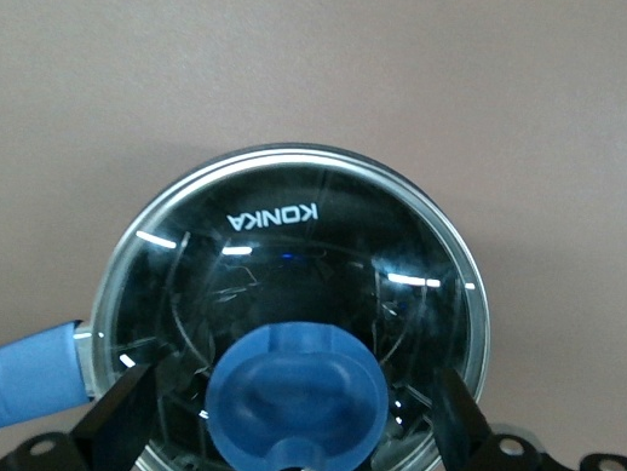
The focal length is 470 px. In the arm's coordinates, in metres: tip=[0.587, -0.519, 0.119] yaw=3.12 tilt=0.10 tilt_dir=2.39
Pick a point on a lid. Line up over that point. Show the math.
Lid: at (299, 254)
Going straight down, the gripper lands at: (296, 376)
Offset right in the image ~ 0.003 m
Offset up in the image ~ 0.036 m
Image right, in the arm's axes = (cos(yaw), sin(yaw)) = (cos(3.12), sin(3.12)) = (-1.000, 0.022)
Image up, in the arm's axes = (-sin(yaw), cos(yaw)) = (-0.022, -1.000)
Move = offset right * image right + offset up * image up = 0.003 * (-1.000, 0.022) + 0.036 * (-0.022, -1.000) = (-0.004, -0.036) m
New position = tip + move = (0.587, -0.519) + (-0.004, -0.036) = (0.583, -0.555) m
Length of the move = sqrt((-0.004)**2 + (-0.036)**2) = 0.036 m
Lined up already (within 0.02 m)? 0.036 >= 0.02, so no
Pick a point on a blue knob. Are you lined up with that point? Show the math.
Blue knob: at (299, 392)
Going straight down, the gripper lands at: (296, 376)
Offset right in the image ~ 0.001 m
Offset up in the image ~ -0.003 m
Image right, in the arm's axes = (cos(yaw), sin(yaw)) = (cos(3.12), sin(3.12)) = (-1.000, 0.022)
Image up, in the arm's axes = (-sin(yaw), cos(yaw)) = (-0.022, -1.000)
Move = offset right * image right + offset up * image up = 0.001 * (-1.000, 0.022) + (-0.003) * (-0.022, -1.000) = (-0.001, 0.003) m
New position = tip + move = (0.587, -0.519) + (-0.001, 0.003) = (0.586, -0.516) m
Length of the move = sqrt((-0.001)**2 + 0.003**2) = 0.003 m
Lined up (within 0.02 m)? 0.003 < 0.02, so yes
